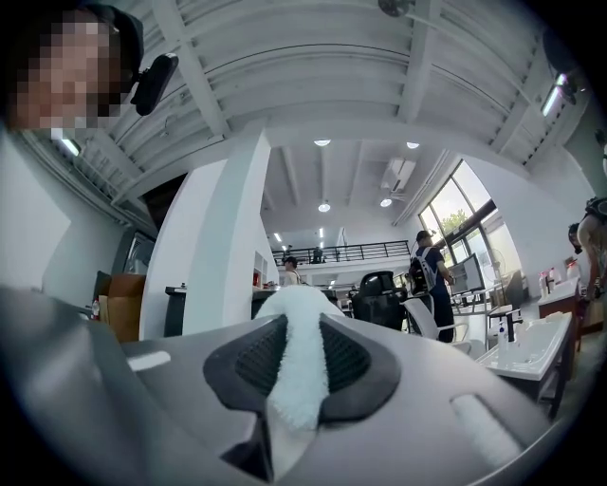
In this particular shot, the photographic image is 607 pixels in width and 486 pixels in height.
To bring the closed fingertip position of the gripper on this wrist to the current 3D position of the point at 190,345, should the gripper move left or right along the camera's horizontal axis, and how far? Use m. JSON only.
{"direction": "left", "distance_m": 0.047}

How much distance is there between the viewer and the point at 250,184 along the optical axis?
0.814 meters

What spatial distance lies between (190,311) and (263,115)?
70.03 inches

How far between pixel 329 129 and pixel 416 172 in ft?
16.789

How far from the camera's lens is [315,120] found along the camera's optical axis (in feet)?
3.548

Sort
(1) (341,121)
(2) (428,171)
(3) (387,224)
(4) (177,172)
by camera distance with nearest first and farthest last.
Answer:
(1) (341,121), (4) (177,172), (2) (428,171), (3) (387,224)

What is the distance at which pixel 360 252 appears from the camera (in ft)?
20.289

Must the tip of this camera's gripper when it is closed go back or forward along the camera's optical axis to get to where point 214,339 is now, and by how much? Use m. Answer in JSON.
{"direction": "back", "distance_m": 0.047}

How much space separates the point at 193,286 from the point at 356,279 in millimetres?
6565

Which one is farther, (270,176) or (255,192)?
(270,176)

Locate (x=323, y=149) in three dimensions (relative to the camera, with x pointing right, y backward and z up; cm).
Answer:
(70.3, -428.4, 313.4)

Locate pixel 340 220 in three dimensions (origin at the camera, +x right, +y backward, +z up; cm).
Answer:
(181.9, -668.5, 107.4)

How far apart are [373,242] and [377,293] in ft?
19.591

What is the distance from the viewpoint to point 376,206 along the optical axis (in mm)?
6589

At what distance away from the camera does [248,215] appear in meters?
0.767

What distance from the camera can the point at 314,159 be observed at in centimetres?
487.8

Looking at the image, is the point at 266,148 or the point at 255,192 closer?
the point at 255,192

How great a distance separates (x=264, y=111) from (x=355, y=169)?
4.732 metres

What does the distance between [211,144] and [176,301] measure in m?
1.504

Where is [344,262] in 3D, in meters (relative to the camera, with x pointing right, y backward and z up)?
(1.816, -6.060, -0.837)

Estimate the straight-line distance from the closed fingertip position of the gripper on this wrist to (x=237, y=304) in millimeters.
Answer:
593

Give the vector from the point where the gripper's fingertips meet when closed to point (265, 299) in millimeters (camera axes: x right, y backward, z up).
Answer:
(-200, -639, -256)

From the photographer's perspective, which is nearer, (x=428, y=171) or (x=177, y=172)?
(x=177, y=172)

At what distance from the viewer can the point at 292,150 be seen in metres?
4.512

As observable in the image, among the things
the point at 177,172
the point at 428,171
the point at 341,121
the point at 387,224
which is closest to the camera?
the point at 341,121

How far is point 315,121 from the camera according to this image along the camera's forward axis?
1073 millimetres

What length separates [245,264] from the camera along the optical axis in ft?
2.287
